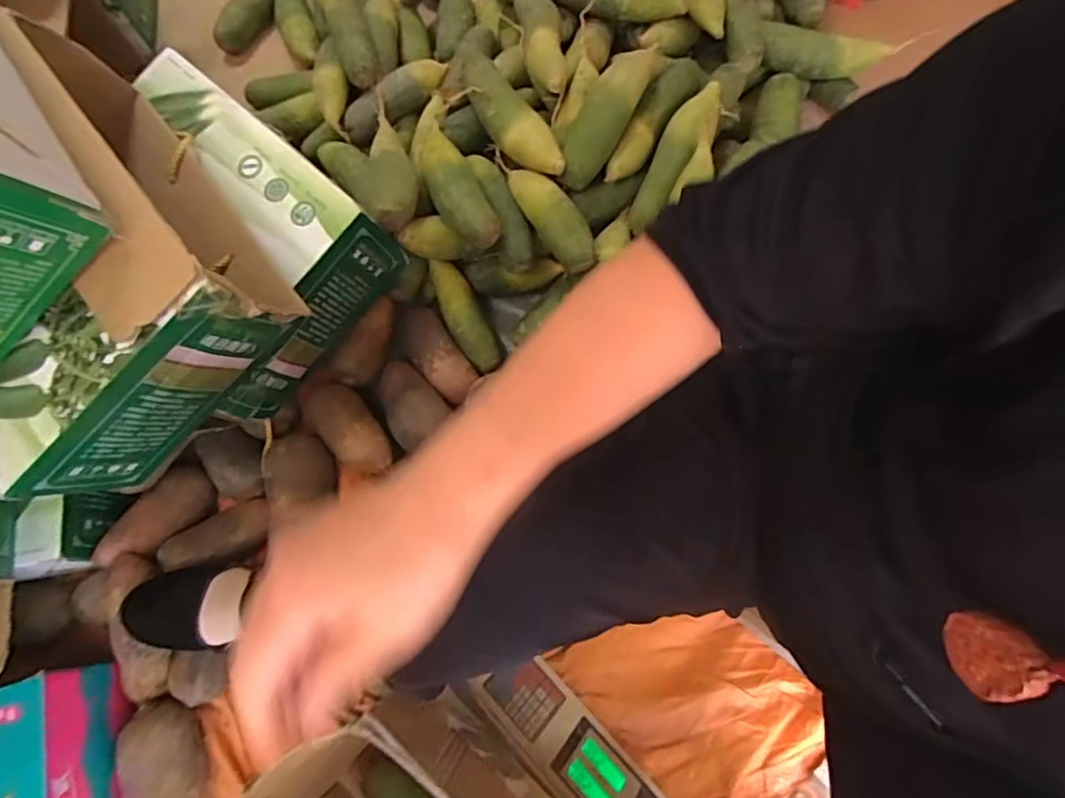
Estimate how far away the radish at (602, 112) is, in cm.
71.9
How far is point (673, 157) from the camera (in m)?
0.691
